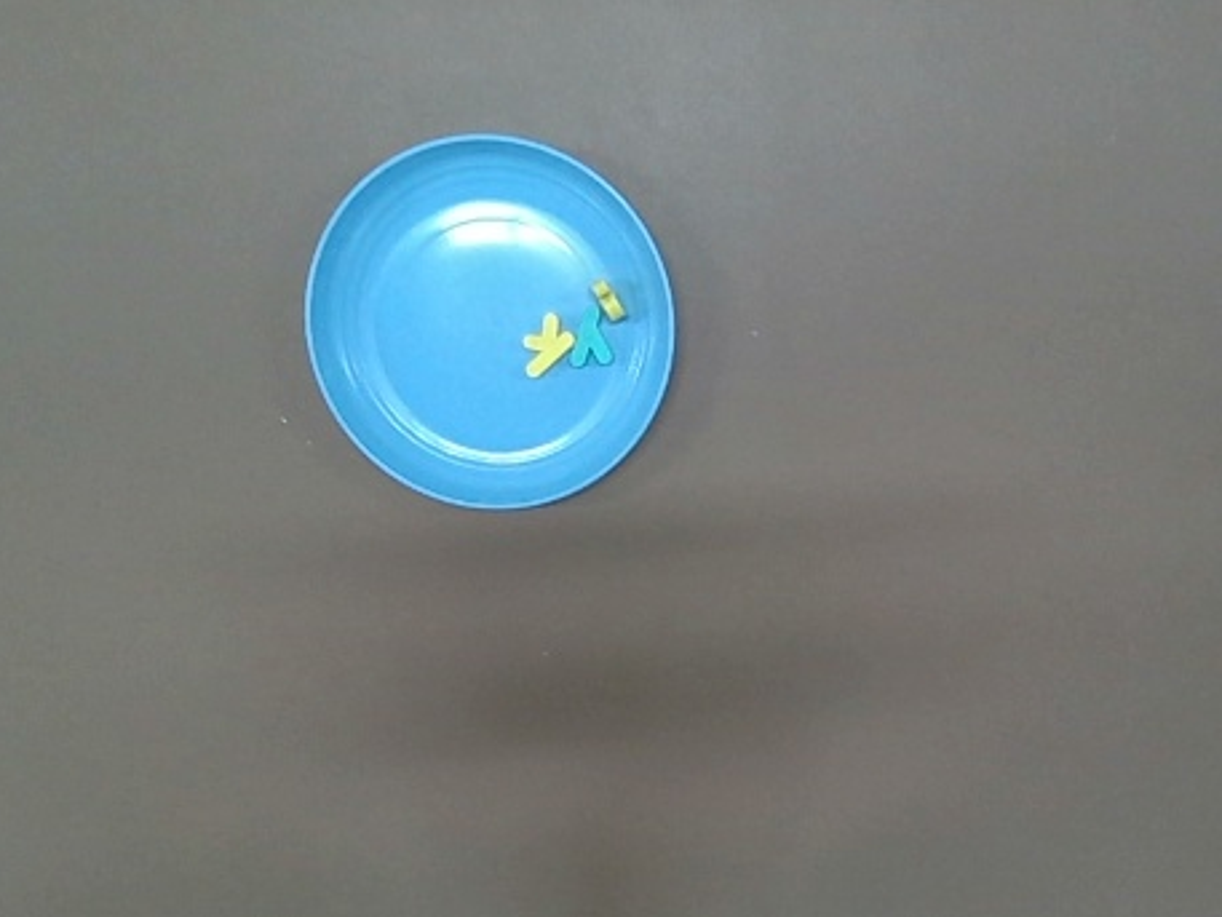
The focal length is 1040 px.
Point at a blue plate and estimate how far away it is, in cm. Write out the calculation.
Pixel: (474, 236)
Opposite edges: (489, 137), (489, 506)
Span in pixels = 506 − 137 = 369 px
Actual span ≈ 19.7 cm
Distance = focal length × actual span / span in pixels = 1040 × 19.7 / 369 = 55.5 cm
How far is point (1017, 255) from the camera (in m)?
0.581
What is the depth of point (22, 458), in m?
0.592
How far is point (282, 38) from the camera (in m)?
0.538
